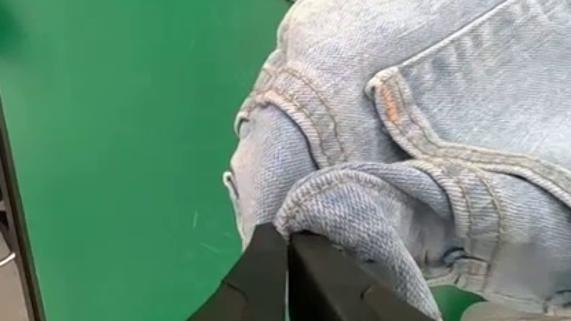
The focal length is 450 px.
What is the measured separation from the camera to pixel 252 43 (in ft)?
1.287

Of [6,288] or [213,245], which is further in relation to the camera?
[6,288]

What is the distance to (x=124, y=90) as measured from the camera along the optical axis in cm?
40.2

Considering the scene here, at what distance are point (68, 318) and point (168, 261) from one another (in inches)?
4.81

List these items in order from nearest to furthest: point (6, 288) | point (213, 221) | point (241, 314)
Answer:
point (241, 314) < point (213, 221) < point (6, 288)

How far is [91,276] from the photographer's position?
1.340 feet

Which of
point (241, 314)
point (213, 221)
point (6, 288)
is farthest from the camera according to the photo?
point (6, 288)

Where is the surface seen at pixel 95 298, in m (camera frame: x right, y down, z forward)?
(-0.184, 0.133, 0.409)

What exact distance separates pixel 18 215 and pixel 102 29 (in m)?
0.199

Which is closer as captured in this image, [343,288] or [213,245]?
[343,288]

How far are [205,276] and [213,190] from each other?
3.12 inches

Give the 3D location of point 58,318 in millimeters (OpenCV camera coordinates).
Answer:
(-225, 156, 412)

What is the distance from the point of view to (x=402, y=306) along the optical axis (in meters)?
0.068

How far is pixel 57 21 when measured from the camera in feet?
1.331

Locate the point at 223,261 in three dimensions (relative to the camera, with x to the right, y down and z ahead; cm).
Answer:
(-5.7, 9.1, 39.9)

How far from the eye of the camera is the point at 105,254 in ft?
1.334

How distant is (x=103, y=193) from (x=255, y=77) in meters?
0.178

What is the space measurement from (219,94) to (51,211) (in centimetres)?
20.0

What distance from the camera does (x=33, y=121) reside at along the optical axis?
410 millimetres

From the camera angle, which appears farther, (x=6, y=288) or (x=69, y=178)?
(x=6, y=288)

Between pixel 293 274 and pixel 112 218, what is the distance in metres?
0.358

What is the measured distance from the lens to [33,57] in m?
0.408

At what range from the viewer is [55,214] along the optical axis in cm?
41.0
